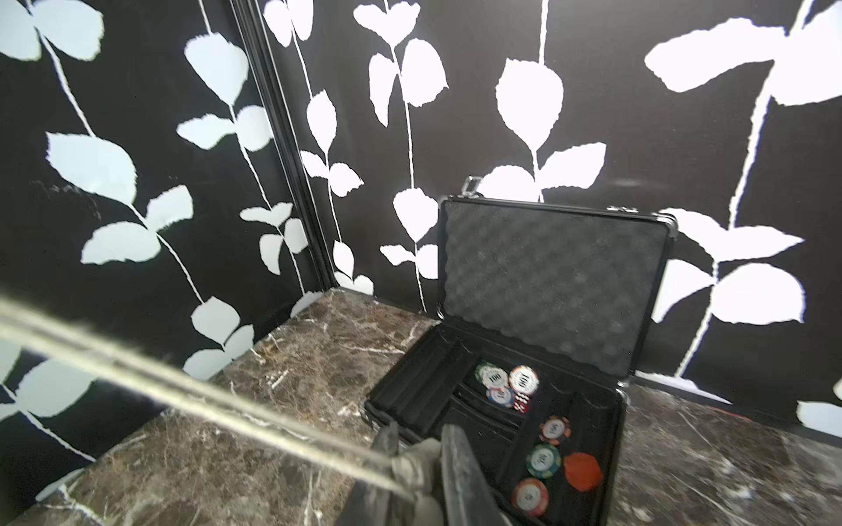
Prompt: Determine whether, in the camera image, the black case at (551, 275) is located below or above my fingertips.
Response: above

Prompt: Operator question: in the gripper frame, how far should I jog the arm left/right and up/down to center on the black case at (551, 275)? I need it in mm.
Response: right 180 mm / down 97 mm

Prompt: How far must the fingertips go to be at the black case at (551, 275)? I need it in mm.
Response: 360 mm

